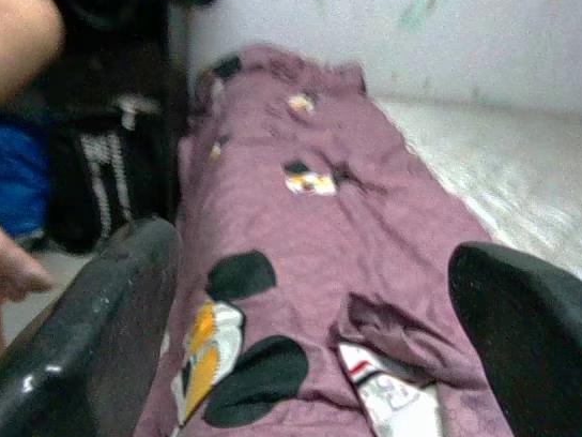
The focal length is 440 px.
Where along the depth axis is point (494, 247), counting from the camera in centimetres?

9.1 cm

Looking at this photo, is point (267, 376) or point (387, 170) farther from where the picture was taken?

Point (387, 170)

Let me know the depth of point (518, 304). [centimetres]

7.5 cm

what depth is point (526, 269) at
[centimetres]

7.5 cm

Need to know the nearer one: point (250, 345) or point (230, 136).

Point (250, 345)

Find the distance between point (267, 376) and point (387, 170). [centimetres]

52.4 cm

